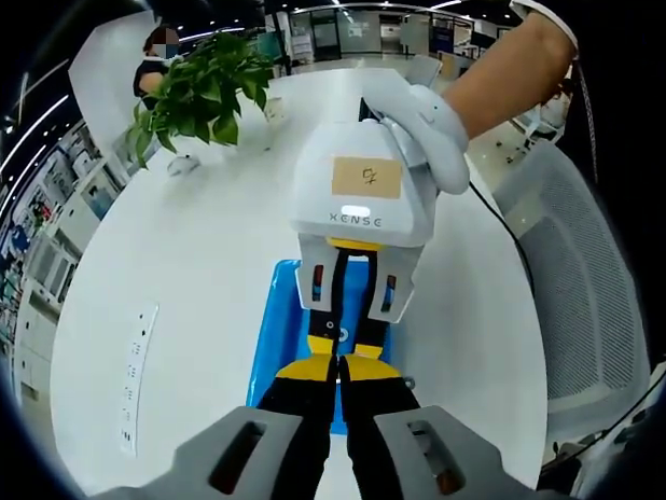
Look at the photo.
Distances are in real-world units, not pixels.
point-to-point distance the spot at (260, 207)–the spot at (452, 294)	333 mm
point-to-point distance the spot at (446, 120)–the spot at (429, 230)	47 mm
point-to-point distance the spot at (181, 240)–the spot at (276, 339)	294 mm
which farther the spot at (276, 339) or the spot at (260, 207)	The spot at (260, 207)
